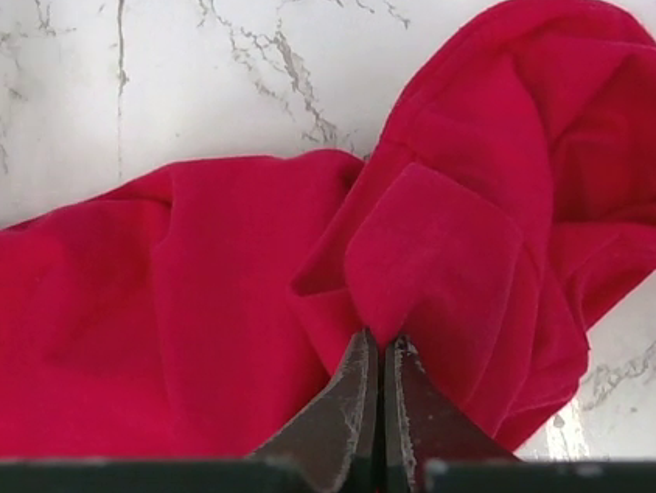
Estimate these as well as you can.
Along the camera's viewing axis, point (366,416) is 0.095 m out.
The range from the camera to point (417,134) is 0.181 m.
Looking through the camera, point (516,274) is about 0.160 m away.
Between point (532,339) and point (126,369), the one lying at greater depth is point (126,369).
